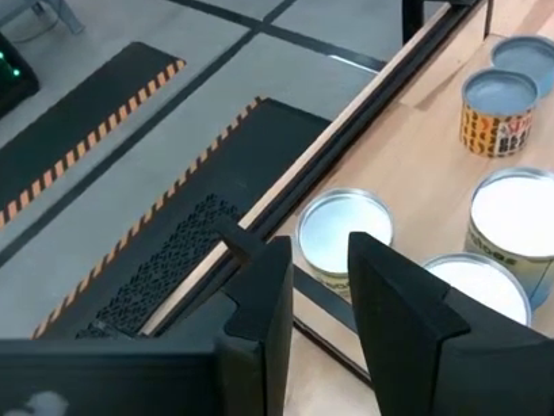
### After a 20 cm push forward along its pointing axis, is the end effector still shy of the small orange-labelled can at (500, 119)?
yes

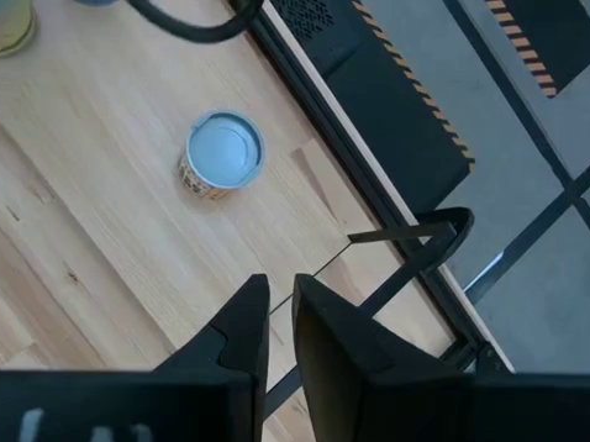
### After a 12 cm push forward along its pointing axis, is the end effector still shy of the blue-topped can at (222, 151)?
yes

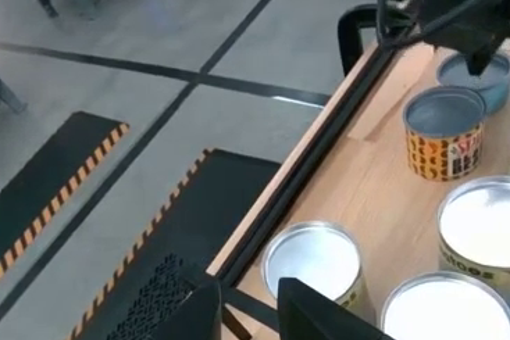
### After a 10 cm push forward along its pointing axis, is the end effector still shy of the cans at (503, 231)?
yes

